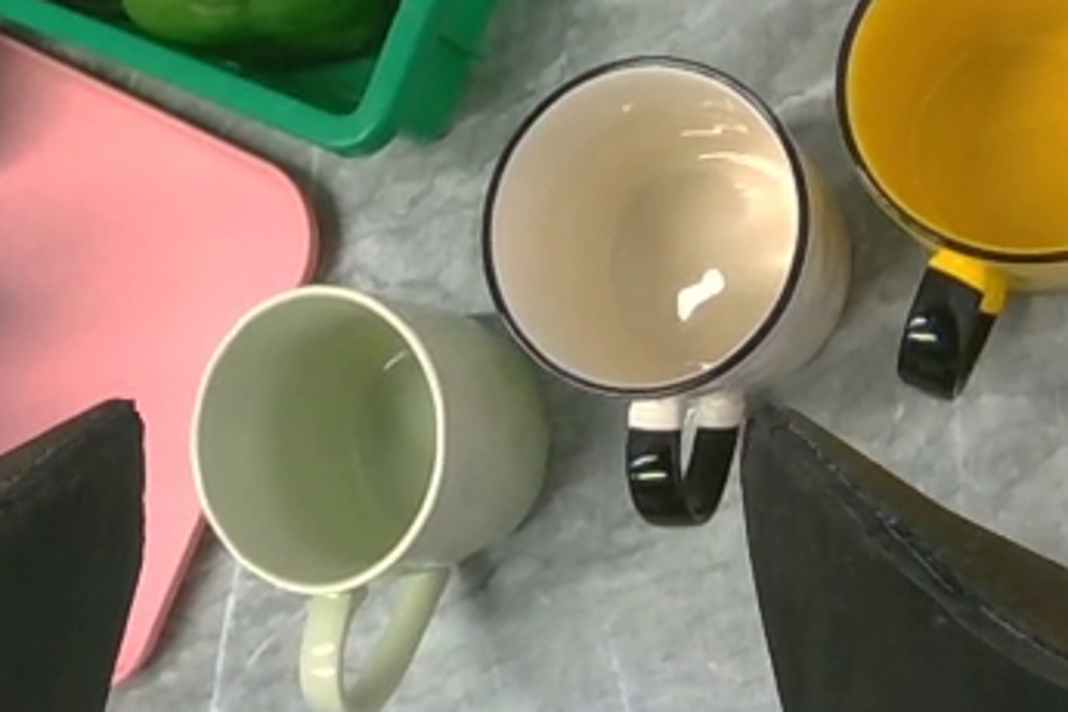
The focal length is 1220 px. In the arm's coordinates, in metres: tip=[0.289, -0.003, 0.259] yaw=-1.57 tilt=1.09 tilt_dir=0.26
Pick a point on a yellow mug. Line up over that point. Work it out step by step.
Yellow mug: at (1050, 54)
Going straight down, the gripper lands at: (842, 456)
Offset right in the picture ≈ 0.066 m
Offset up in the picture ≈ 0.114 m
Picture right, in the arm's axes = (cos(yaw), sin(yaw)) = (cos(-1.57), sin(-1.57)) = (0.001, -1.000)
Picture up, in the arm's axes = (-sin(yaw), cos(yaw)) = (1.000, 0.001)
Move = offset right × picture right + offset up × picture up = 0.066 × (0.001, -1.000) + 0.114 × (1.000, 0.001) = (0.114, -0.066) m
Goal = tip + move = (0.289, -0.003) + (0.114, -0.066) = (0.403, -0.069) m
Distance to move = √(0.114² + (-0.066)²) = 0.132 m
Lined up to begin with (within 0.02 m)? 0.132 ≥ 0.02, so no
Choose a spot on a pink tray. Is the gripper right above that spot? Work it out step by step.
Pink tray: at (106, 239)
Going straight down, the gripper lands at: (842, 456)
Offset right in the picture ≈ -0.292 m
Offset up in the picture ≈ 0.091 m
Picture right, in the arm's axes = (cos(yaw), sin(yaw)) = (cos(-1.57), sin(-1.57)) = (0.001, -1.000)
Picture up, in the arm's axes = (-sin(yaw), cos(yaw)) = (1.000, 0.001)
Move = offset right × picture right + offset up × picture up = -0.292 × (0.001, -1.000) + 0.091 × (1.000, 0.001) = (0.091, 0.292) m
Goal = tip + move = (0.289, -0.003) + (0.091, 0.292) = (0.380, 0.289) m
Distance to move = √(0.091² + 0.292²) = 0.306 m
Lined up (within 0.02 m)? 0.306 ≥ 0.02, so no
